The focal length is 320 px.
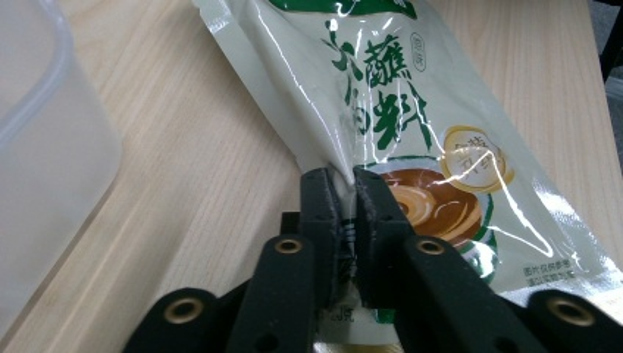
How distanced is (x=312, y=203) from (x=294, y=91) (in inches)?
1.42

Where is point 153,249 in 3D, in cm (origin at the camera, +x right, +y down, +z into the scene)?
(-5.0, 2.4, 10.2)

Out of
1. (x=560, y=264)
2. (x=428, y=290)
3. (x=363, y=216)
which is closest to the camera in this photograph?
(x=428, y=290)

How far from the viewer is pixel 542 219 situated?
0.117 meters

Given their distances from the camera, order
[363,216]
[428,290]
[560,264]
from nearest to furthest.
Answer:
[428,290], [363,216], [560,264]

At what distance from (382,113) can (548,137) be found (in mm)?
85

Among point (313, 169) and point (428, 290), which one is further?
point (313, 169)

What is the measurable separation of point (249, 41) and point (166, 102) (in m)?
0.046

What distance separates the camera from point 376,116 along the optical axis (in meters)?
0.110

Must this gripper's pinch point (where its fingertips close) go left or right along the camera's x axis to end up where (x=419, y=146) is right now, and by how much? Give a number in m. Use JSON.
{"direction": "right", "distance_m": 0.026}

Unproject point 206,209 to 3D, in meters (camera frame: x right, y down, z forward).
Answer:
(-0.036, 0.012, 0.110)

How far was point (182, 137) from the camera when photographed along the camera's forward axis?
0.399 feet

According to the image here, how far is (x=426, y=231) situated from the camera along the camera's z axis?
0.101 m

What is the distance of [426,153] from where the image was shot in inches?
4.52

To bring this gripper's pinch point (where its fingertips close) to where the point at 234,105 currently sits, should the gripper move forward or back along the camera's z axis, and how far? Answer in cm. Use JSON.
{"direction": "forward", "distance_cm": 1.8}

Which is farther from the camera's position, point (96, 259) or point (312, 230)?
point (96, 259)

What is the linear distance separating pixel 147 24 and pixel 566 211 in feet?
0.643

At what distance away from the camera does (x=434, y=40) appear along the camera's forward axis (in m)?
0.148

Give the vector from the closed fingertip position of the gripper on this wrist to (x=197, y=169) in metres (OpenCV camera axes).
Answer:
(-0.052, -0.009, 0.004)

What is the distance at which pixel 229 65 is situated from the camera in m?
0.140

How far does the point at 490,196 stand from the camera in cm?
11.6

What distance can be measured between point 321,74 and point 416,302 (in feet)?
0.235

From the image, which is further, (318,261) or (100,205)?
(100,205)

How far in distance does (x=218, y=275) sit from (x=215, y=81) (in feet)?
0.265

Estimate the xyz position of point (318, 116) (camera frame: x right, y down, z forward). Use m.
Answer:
(0.002, -0.017, 0.093)

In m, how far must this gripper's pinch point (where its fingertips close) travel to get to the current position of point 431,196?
0.033

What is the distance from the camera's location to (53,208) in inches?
3.19
